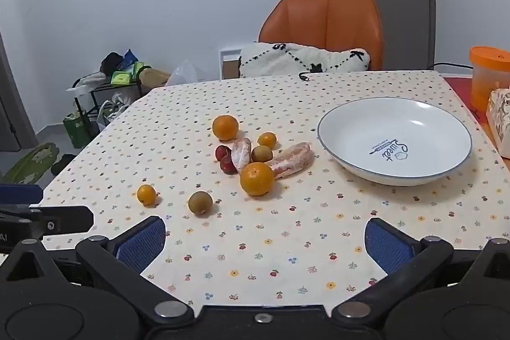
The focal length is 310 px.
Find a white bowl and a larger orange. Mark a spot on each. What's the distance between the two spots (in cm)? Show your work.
White bowl: pixel (388, 140), depth ≈ 41.6 cm
Larger orange: pixel (258, 176), depth ≈ 35.0 cm
Gap in the image plane ≈ 18.6 cm
Depth gap = 41.6 − 35.0 = 6.6 cm
Straight-line distance = √(gap in the image plane² + depth gap²) = √(18.6² + 6.6²) = 19.7 cm
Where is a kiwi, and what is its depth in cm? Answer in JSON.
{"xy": [199, 203], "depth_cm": 33.8}
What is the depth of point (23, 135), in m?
2.297
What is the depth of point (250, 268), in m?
0.275
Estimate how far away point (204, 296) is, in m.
0.251
